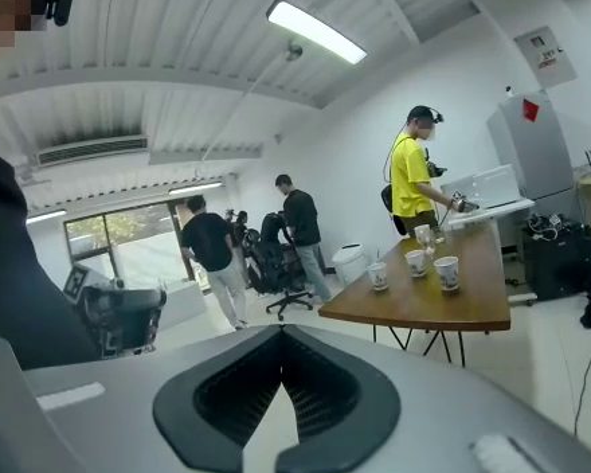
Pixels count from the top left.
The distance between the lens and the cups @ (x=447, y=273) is 54 cm.
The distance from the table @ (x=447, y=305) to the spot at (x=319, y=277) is 204 cm.
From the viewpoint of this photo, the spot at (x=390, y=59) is 199 cm away.
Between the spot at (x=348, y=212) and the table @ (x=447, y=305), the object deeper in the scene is the spot at (x=348, y=212).
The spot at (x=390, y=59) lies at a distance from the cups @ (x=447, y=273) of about 292 cm.
